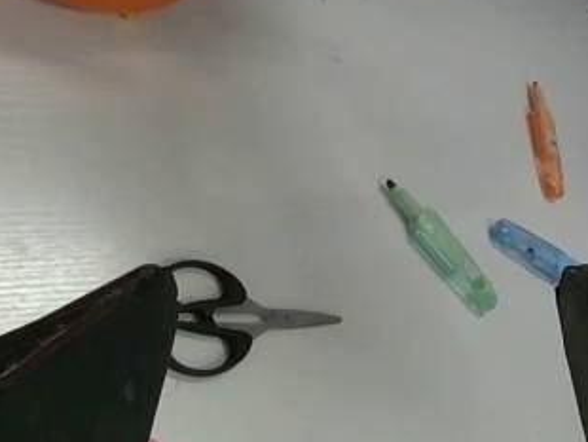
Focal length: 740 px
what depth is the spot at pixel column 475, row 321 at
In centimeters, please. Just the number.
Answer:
50.2
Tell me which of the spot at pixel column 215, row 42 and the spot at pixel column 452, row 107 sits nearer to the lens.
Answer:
spot at pixel column 215, row 42
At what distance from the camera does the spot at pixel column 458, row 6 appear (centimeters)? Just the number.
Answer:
62.8
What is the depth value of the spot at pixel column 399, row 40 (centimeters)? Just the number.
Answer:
56.1
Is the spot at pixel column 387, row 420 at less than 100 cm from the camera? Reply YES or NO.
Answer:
YES
